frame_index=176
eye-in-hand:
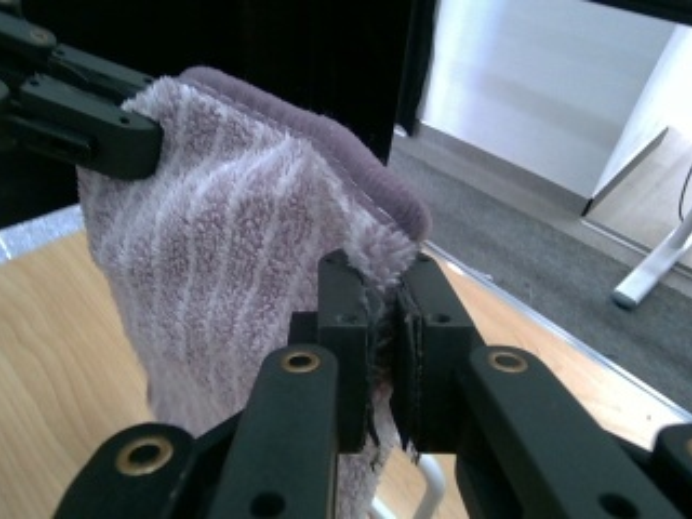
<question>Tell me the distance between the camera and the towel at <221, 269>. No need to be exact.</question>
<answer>0.13 meters</answer>
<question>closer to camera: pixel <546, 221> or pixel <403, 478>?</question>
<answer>pixel <403, 478></answer>
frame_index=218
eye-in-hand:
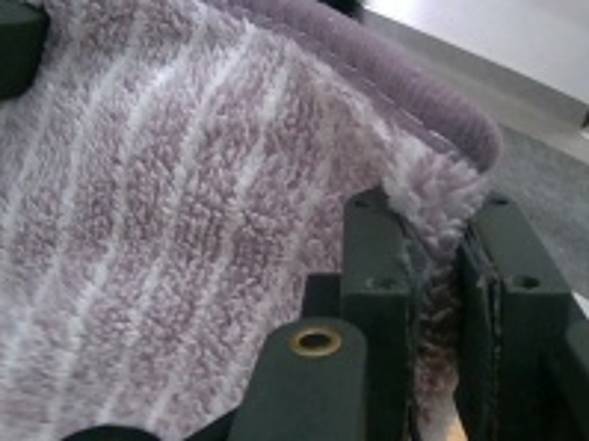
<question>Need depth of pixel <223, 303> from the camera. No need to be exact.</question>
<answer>0.12 meters</answer>
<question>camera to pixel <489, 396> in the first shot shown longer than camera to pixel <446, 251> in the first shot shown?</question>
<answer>no</answer>
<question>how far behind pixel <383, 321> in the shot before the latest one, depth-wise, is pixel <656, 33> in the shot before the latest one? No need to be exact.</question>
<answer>1.13 meters</answer>
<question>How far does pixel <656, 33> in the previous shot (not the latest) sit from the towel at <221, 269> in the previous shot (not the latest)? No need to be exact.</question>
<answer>1.50 meters</answer>
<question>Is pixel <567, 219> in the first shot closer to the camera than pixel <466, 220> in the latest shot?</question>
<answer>no</answer>
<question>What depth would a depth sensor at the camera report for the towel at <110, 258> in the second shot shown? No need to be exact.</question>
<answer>0.14 meters</answer>
